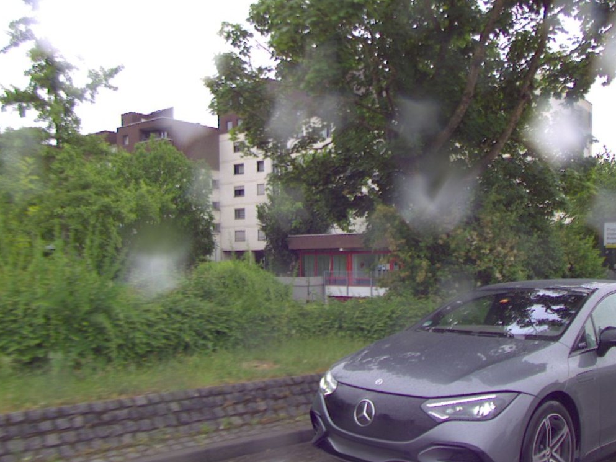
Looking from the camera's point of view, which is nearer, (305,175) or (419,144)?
(419,144)

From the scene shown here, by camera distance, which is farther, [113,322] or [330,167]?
[330,167]

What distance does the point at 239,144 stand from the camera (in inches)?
534

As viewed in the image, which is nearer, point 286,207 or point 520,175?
point 520,175

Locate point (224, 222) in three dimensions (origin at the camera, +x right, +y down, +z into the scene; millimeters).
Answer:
(-10646, -997, 79491)

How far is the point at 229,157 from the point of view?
79.0 meters

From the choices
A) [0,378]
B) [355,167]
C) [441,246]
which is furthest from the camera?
[355,167]

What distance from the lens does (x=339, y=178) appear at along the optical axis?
15.8m

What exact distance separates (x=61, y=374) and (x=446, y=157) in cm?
868

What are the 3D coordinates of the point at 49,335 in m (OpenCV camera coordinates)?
(-2.76, 1.07, 6.54)

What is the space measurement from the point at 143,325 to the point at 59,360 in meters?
1.55

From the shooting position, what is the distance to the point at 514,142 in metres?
12.7

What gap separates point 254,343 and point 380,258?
289 centimetres

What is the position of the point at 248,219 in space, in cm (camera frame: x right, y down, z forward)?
(-739, -135, 7686)

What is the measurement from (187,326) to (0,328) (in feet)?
7.75

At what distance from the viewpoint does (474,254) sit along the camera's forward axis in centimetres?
1044

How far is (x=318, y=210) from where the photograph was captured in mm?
15161

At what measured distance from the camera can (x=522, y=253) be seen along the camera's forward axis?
1081cm

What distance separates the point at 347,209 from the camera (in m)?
15.4

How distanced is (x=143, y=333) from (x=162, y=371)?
2.99 feet

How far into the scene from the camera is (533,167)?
12.6 metres

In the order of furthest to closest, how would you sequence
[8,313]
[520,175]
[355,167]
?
[355,167]
[520,175]
[8,313]

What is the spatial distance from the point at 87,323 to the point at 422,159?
7250 millimetres
